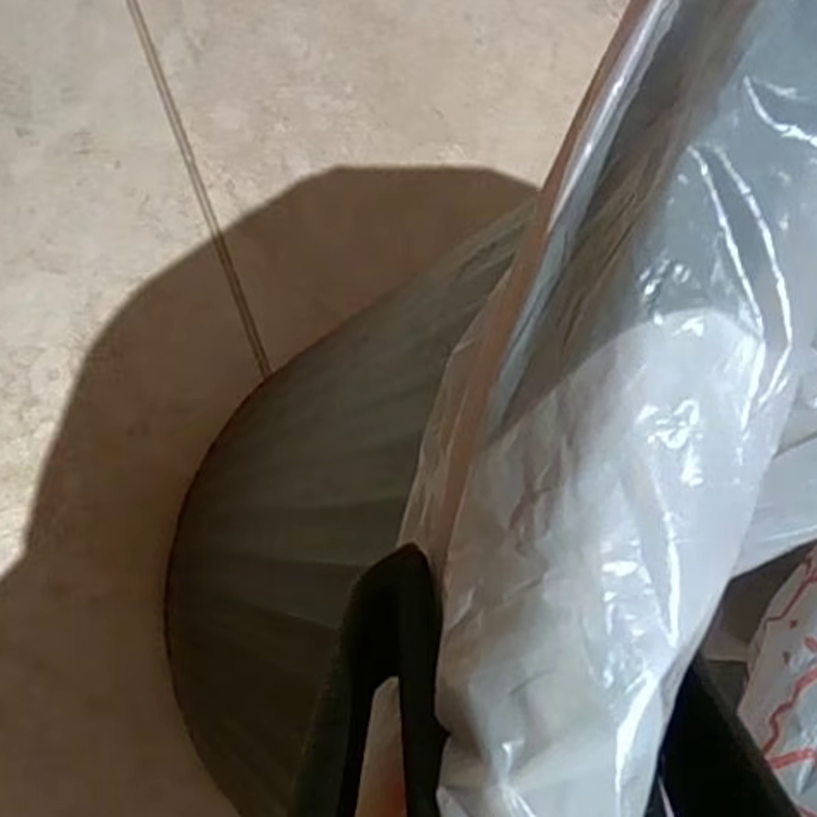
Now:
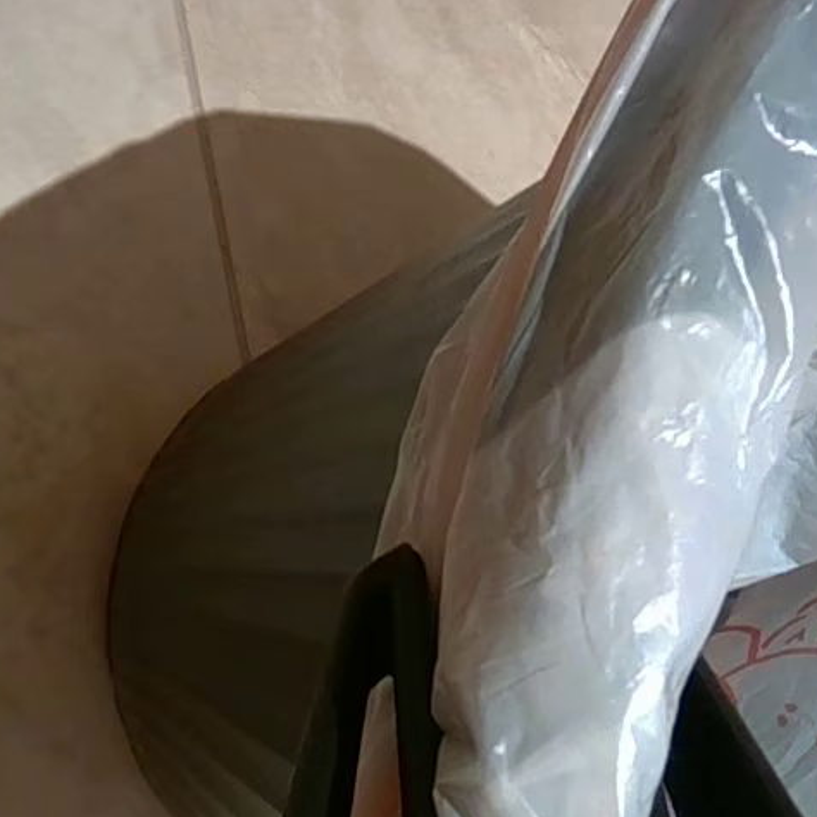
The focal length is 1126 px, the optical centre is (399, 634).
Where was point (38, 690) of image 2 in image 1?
[69, 649]
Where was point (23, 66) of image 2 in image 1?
out of view
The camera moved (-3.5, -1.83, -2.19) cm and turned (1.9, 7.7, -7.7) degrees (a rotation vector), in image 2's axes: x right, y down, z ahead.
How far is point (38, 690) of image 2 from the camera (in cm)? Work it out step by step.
Same point in image 1: (69, 649)
Lens distortion: small
Corrected for the turn = (69, 649) rotated by (-1.9, -7.7, 7.7) degrees = (-104, 631)
Disparity in x = -104 - 38 = -142 px
Pixels from centre = -104 - 399 = -503 px
Depth = (focal length × move right - pixels from centre × move ahead) / disparity = (1126 × (-3.5) - (-503) × (-2.19)) / (-142) = (-3941 - 1101.57) / (-142) = -5042.57 / (-142) = 35.5 cm
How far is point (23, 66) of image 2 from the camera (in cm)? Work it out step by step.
Same point in image 1: out of view, so can't triangulate
Estimated depth ≈ 33.2 cm
